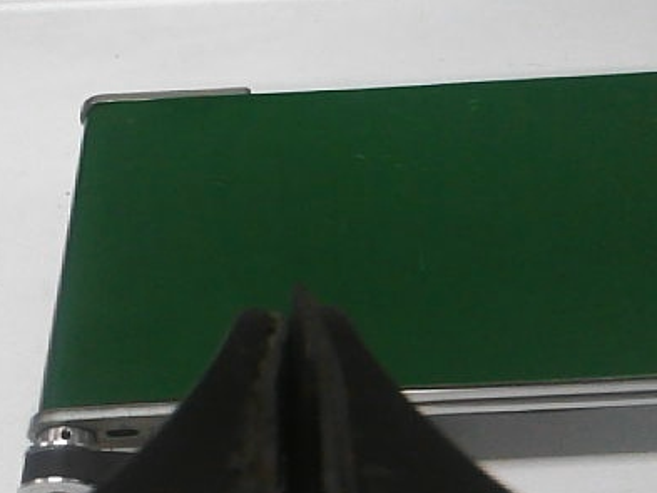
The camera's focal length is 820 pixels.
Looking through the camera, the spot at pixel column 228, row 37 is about 49.8 cm away.
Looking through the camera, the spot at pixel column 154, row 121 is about 36.9 cm away.
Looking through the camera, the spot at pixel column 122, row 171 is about 35.3 cm away.
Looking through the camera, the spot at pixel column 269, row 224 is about 33.8 cm away.
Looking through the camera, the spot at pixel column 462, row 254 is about 33.1 cm away.
